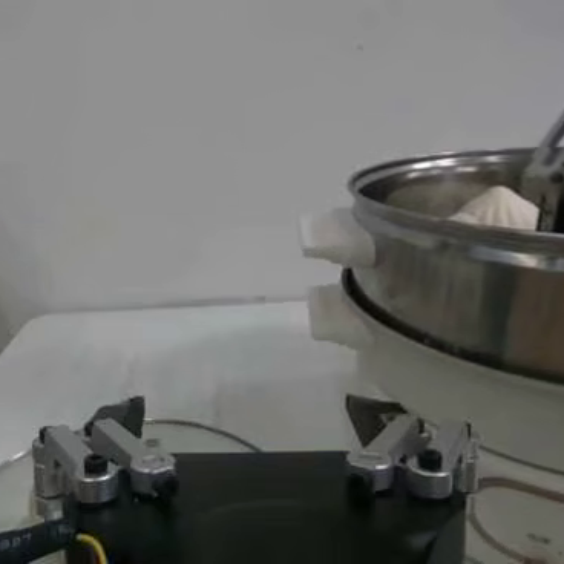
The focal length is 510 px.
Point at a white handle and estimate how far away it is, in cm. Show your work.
Location: (336, 241)
Edges: (301, 237), (371, 237)
Apparent size = 371 − 301 = 70 px
True size ≈ 4.7 cm
Distance from the camera = focal length × true size ÷ apparent size = 510 × 4.7 ÷ 70 = 34.2 cm
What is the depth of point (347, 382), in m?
0.514
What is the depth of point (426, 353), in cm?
28.2
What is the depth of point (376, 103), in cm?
62.0
